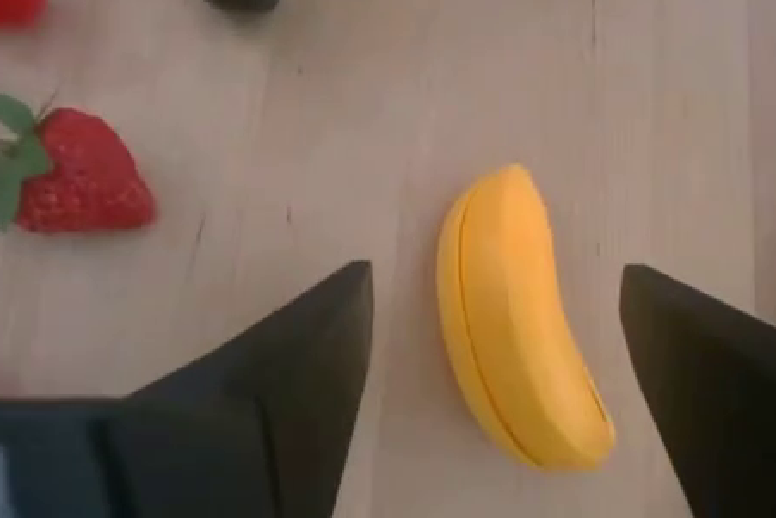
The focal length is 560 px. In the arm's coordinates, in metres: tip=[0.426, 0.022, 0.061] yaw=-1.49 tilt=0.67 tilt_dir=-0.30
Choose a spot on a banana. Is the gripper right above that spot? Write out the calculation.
Banana: at (517, 320)
Spot straight below the gripper: (413, 320)
Gap right in the image ~ 0.021 m
Gap up in the image ~ -0.001 m
Image right, in the arm's axes = (cos(yaw), sin(yaw)) = (cos(-1.49), sin(-1.49)) = (0.081, -0.997)
Image up, in the arm's axes = (-sin(yaw), cos(yaw)) = (0.997, 0.081)
Move = gap right * image right + gap up * image up = 0.021 * (0.081, -0.997) + (-0.001) * (0.997, 0.081) = (0.001, -0.021) m
Target = tip + move = (0.426, 0.022) + (0.001, -0.021) = (0.427, 0.001) m
Length of the move = sqrt(0.001**2 + (-0.021)**2) = 0.021 m
Lined up (within 0.02 m)? 0.021 >= 0.02, so no
